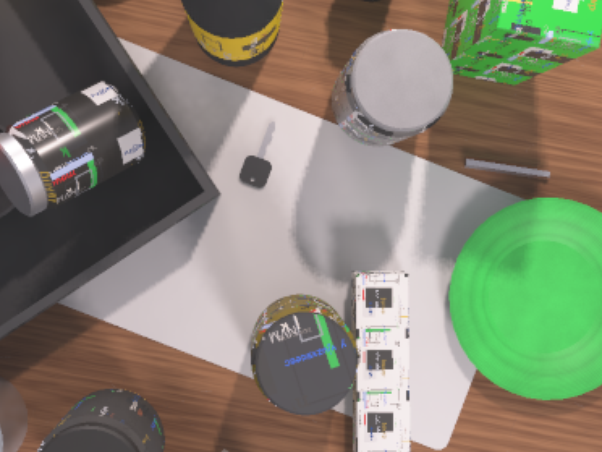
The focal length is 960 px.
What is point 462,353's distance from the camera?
0.851 metres

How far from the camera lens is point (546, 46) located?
658mm

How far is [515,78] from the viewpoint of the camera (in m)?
0.809

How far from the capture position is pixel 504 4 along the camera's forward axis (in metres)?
0.630

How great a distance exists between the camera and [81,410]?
754 mm

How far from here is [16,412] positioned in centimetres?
80.6

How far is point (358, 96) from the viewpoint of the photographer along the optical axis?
2.252 feet

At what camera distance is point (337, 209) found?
2.762 feet

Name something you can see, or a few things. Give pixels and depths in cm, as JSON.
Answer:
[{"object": "jar", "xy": [303, 355], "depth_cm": 72.6}]
